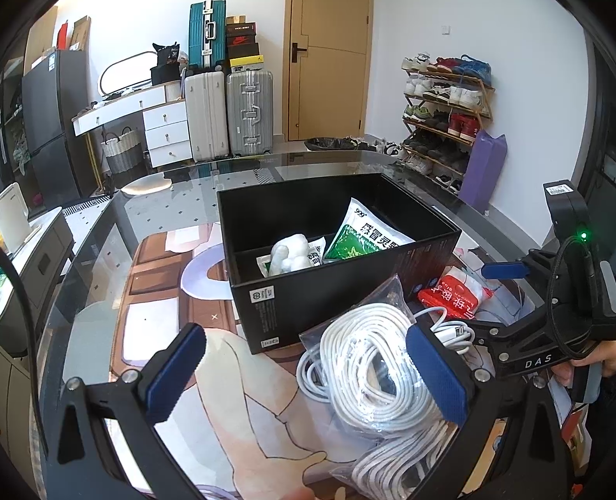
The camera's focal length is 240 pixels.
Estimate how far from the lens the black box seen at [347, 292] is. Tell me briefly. Roughly 5.9 inches from the viewpoint.
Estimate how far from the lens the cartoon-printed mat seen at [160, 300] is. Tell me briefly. Roughly 7.4 inches from the viewpoint.
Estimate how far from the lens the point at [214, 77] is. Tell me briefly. Roughly 50.1 inches from the viewpoint.
